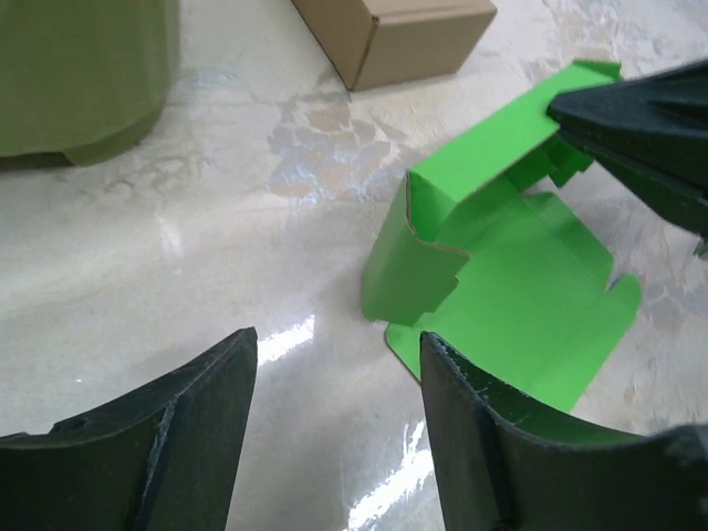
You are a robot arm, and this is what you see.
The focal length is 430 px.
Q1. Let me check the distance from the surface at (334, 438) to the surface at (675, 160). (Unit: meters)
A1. 0.179 m

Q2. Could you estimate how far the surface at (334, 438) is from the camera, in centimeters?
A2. 19.1 cm

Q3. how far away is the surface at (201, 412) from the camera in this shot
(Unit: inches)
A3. 3.7 in

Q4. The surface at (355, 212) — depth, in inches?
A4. 9.4 in

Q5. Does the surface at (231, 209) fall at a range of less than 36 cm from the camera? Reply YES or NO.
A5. YES

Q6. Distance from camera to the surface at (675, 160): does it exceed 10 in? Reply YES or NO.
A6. NO

